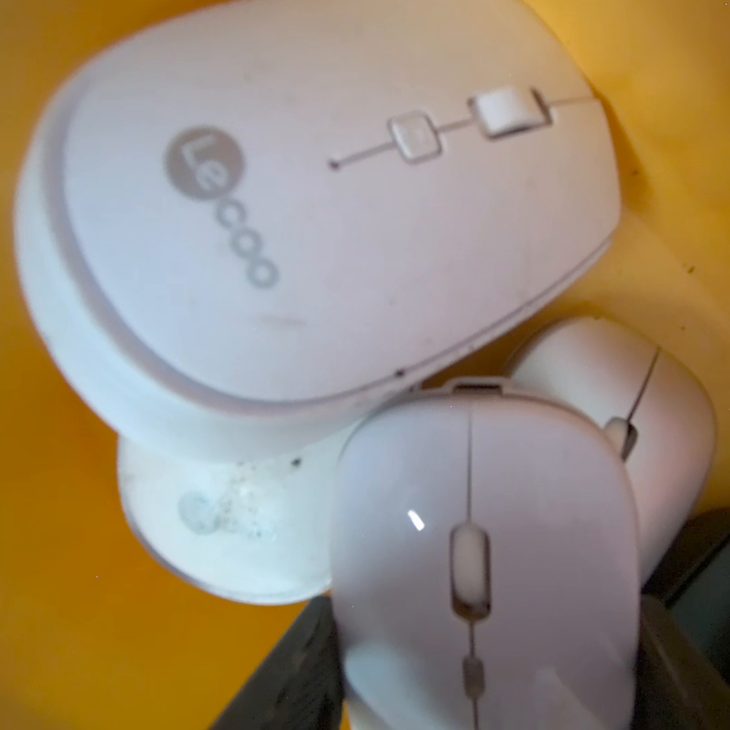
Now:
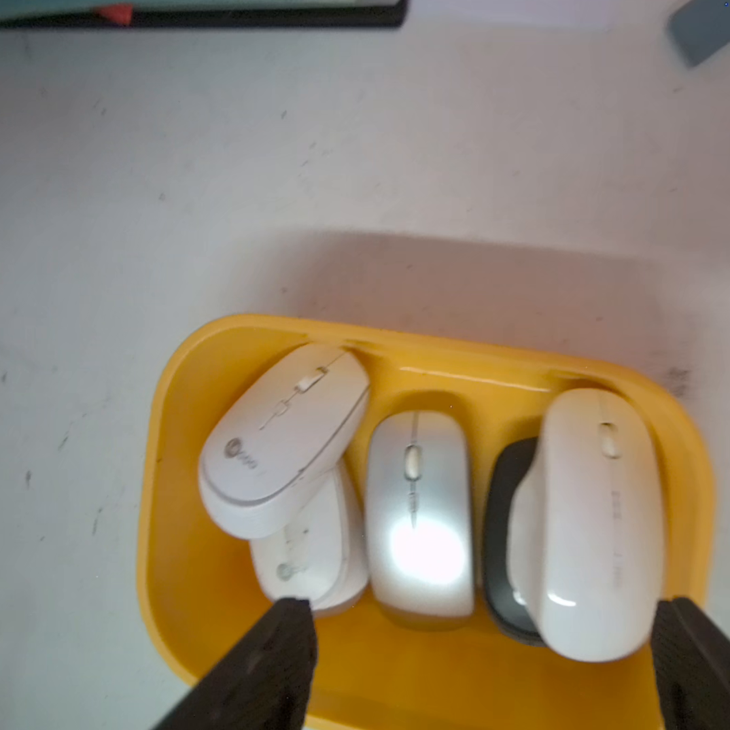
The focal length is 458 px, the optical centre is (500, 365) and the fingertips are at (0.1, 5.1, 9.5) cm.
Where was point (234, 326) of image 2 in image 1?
out of view
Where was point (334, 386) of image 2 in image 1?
[562, 180]
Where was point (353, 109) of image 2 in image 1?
out of view
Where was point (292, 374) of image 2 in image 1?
[462, 55]
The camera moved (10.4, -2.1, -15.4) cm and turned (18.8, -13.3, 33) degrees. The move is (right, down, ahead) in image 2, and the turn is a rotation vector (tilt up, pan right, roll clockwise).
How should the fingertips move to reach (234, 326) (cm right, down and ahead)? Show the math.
Same point in image 1: out of view, so can't triangulate
Depth ≈ 20.5 cm
Right of the camera = (x - centre x) × depth / focal length = (234 - 500) × 20.5 / 458 = -11.9 cm
Down from the camera = (y - centre y) × depth / focal length = (326 - 365) × 20.5 / 458 = -1.7 cm
Offset = (right, down, depth) - fingertips = (-11.9, -1.7, 20.5) - (0.1, 5.1, 9.5) = (-12.0, -6.8, 11.0) cm
Between the fingers? no
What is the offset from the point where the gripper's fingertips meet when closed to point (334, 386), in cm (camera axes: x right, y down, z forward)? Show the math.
Same point in image 1: (562, 180)
Lens distortion: small
Corrected for the turn = (562, 180) rotated by (-18.8, 13.3, -33) degrees = (594, 296)
Shift in x = 594 - 334 = 260 px
Pixels from centre = 594 - 500 = 94 px
Depth = (focal length × move right - pixels from centre × move ahead) / shift = (458 × 10.4 - 94 × (-15.4)) / 260 = (4763.2 - (-1447.6)) / 260 = 6210.8 / 260 = 23.9 cm
Right of the camera = (x - centre x) × depth / focal length = (334 - 500) × 23.9 / 458 = -8.7 cm
Down from the camera = (y - centre y) × depth / focal length = (386 - 365) × 23.9 / 458 = 1.1 cm
Offset = (right, down, depth) - fingertips = (-8.7, 1.1, 23.9) - (0.1, 5.1, 9.5) = (-8.8, -4.0, 14.4) cm
Between the fingers? no
